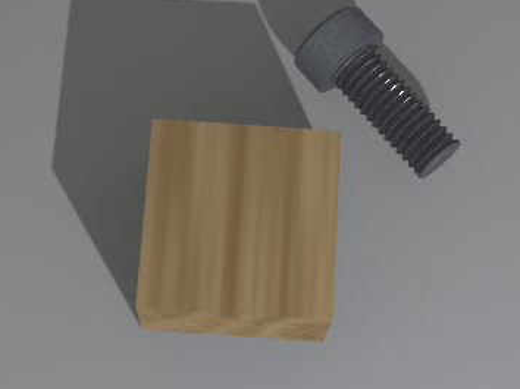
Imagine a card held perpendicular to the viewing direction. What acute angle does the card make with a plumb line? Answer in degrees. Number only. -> 73
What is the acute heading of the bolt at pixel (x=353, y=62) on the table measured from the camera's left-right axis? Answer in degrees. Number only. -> 50
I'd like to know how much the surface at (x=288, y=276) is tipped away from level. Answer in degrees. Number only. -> 0
